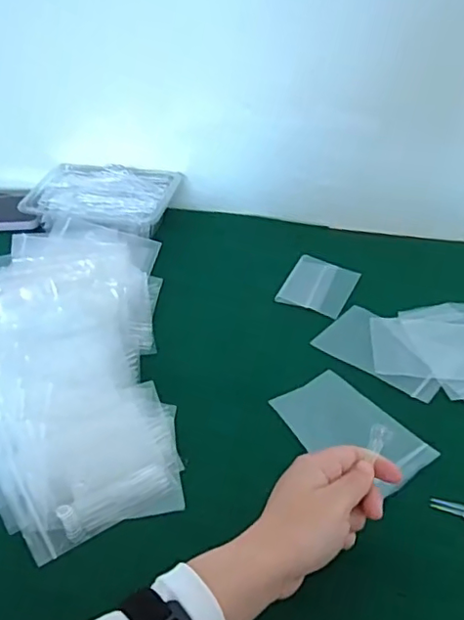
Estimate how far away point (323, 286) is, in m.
0.630
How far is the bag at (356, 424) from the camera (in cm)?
48.0
